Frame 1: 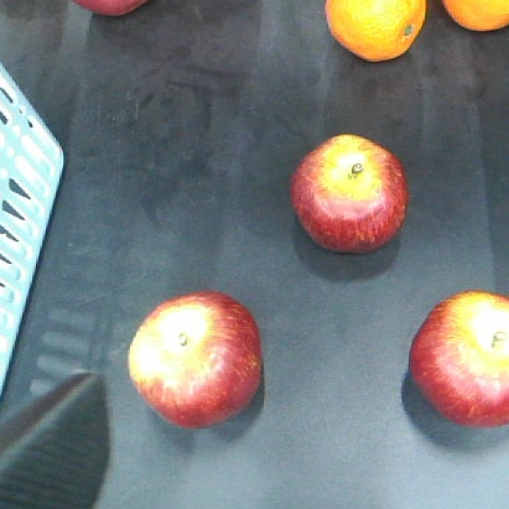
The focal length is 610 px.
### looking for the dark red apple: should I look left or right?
right

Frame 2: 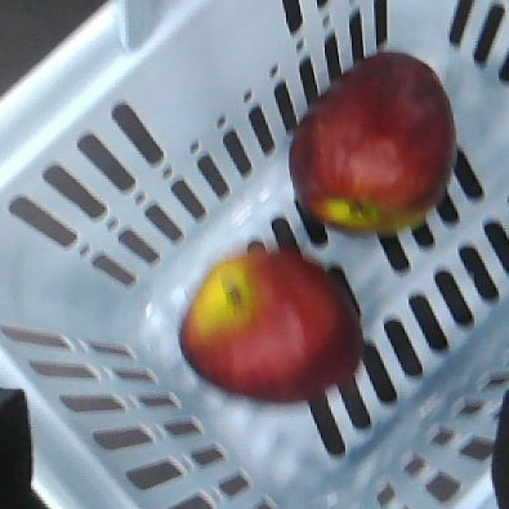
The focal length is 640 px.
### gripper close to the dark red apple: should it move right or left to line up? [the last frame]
right

